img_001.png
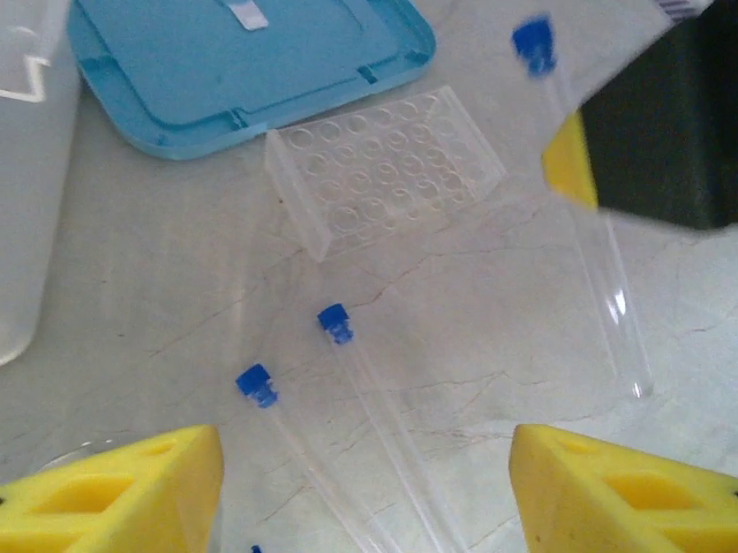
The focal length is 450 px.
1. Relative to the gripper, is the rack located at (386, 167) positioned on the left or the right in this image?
right
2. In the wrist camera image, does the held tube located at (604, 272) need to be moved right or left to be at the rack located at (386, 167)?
left
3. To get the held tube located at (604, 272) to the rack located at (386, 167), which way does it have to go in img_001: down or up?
up
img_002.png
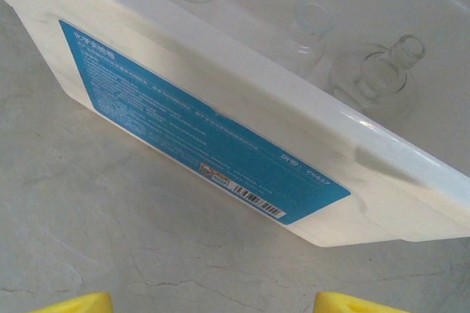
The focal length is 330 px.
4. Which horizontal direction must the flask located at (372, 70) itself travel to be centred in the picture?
left
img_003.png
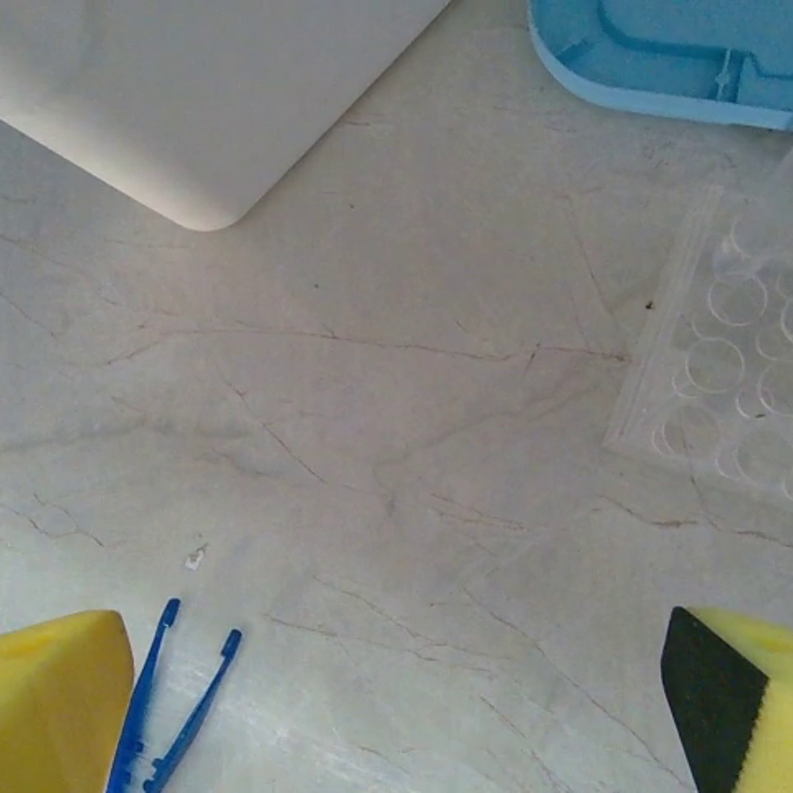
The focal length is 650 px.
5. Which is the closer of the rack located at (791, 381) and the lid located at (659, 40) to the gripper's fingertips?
rack
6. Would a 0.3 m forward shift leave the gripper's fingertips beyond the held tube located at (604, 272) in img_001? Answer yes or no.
yes
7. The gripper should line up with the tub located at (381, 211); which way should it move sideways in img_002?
right
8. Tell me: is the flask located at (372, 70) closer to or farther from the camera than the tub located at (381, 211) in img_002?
farther
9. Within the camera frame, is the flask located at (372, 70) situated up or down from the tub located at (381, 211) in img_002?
up
